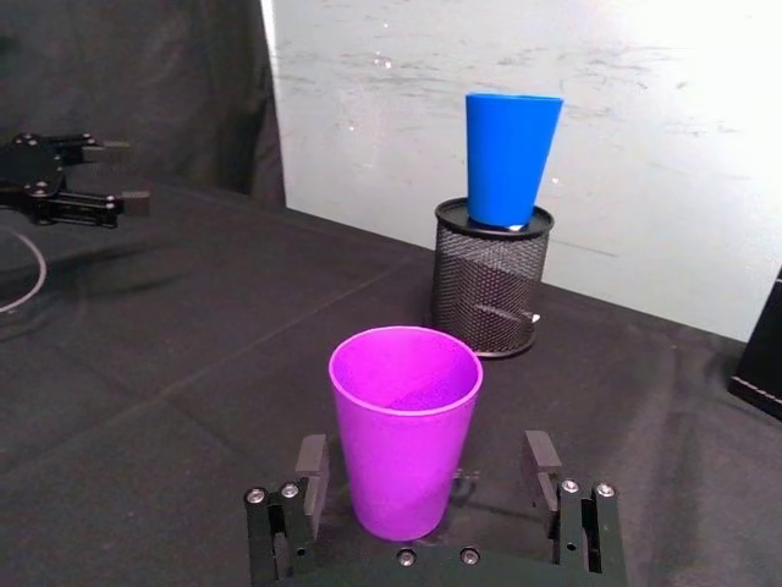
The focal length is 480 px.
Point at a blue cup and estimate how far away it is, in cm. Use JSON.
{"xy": [510, 152], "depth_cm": 30.1}
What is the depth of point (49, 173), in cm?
34.6
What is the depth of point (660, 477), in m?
0.257
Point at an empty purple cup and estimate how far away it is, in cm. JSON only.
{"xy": [406, 391], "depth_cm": 23.8}
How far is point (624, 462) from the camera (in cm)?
26.6
